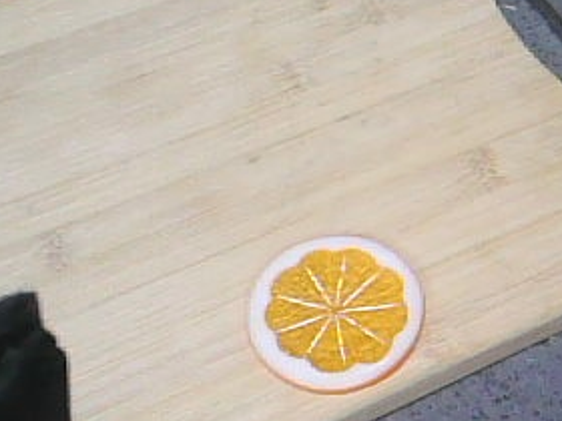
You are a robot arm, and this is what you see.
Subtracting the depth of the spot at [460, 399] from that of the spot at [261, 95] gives seven centimetres.
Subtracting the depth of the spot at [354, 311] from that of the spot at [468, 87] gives five centimetres.
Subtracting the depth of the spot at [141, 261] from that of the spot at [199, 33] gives six centimetres.
